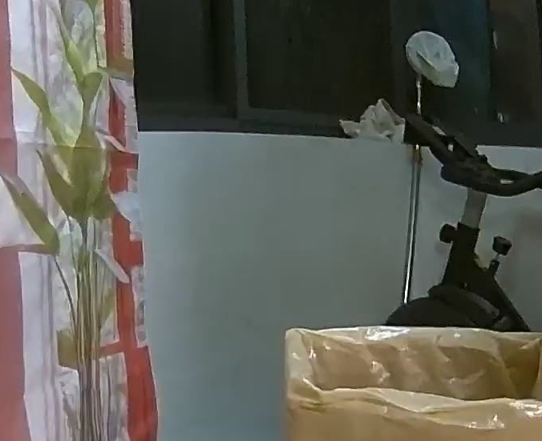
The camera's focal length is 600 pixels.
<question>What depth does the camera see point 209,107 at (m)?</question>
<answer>about 1.672 metres</answer>
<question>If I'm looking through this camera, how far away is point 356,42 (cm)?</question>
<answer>about 203.1 centimetres</answer>
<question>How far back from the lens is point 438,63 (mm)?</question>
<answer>about 1930 millimetres</answer>
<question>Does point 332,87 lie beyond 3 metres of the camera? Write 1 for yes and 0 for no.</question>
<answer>0</answer>
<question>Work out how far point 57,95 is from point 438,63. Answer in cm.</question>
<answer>about 148.2 centimetres</answer>
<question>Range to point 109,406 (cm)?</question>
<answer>about 91.0 centimetres</answer>
